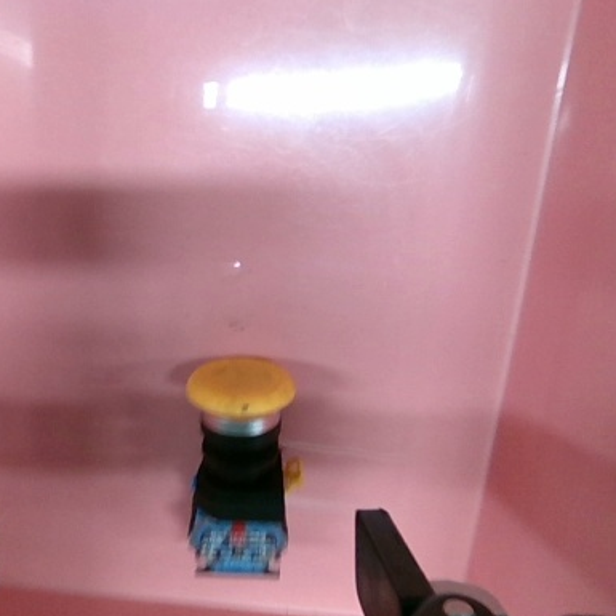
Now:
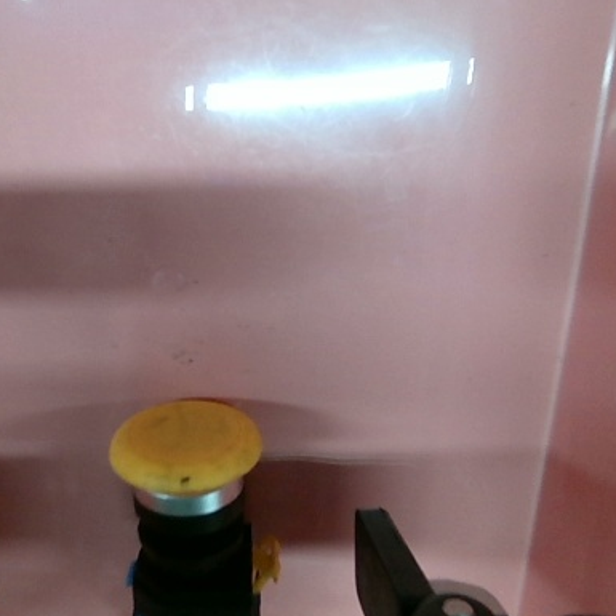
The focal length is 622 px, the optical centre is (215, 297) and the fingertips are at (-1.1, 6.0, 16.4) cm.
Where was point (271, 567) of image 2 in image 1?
[296, 480]
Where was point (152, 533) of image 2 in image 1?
[213, 447]
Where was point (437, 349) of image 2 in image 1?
[422, 325]
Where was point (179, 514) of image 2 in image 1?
[234, 435]
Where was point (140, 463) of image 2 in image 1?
[211, 395]
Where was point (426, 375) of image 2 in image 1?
[414, 345]
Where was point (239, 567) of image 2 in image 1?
[274, 477]
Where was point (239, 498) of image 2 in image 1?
[276, 427]
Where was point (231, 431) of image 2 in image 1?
[273, 378]
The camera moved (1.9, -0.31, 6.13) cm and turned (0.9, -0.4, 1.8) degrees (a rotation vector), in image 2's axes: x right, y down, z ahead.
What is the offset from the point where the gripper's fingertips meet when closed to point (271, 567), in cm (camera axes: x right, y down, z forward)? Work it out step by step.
Same point in image 1: (296, 480)
Lens distortion: small
Without the rotation = (296, 480) rotated by (-0.9, 0.4, -1.8) degrees = (307, 488)
Disparity in y = 488 - 567 = -79 px
Pixels from centre = 488 - 297 = 191 px
Depth = (focal length * move down - pixels from centre * move ahead) / disparity = (622 * (-0.31) - 191 * 6.13) / (-79) = (-192.82 - 1170.83) / (-79) = -1363.65 / (-79) = 17.3 cm
Right of the camera = (x - centre x) * depth / focal length = (271 - 215) * 17.3 / 622 = 1.6 cm
Down from the camera = (y - centre y) * depth / focal length = (567 - 297) * 17.3 / 622 = 7.5 cm
From the fingertips = (right, down, depth) - fingertips = (1.6, 7.5, 17.3) - (-1.1, 6.0, 16.4) = (2.7, 1.5, 0.9) cm
Between the fingers? maybe
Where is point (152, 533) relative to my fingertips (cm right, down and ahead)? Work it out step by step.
Same point in image 1: (213, 447)
Lens distortion: small
Without the rotation = (213, 447) rotated by (-0.9, 0.4, -1.8) degrees = (222, 457)
Disparity in y = 457 - 533 = -76 px
Pixels from centre = 457 - 297 = 160 px
Depth = (focal length * move down - pixels from centre * move ahead) / disparity = (622 * (-0.31) - 160 * 6.13) / (-76) = (-192.82 - 980.8) / (-76) = -1173.62 / (-76) = 15.4 cm
Right of the camera = (x - centre x) * depth / focal length = (152 - 215) * 15.4 / 622 = -1.6 cm
Down from the camera = (y - centre y) * depth / focal length = (533 - 297) * 15.4 / 622 = 5.8 cm
From the fingertips = (right, down, depth) - fingertips = (-1.6, 5.8, 15.4) - (-1.1, 6.0, 16.4) = (-0.5, -0.2, -1.0) cm
Between the fingers? yes
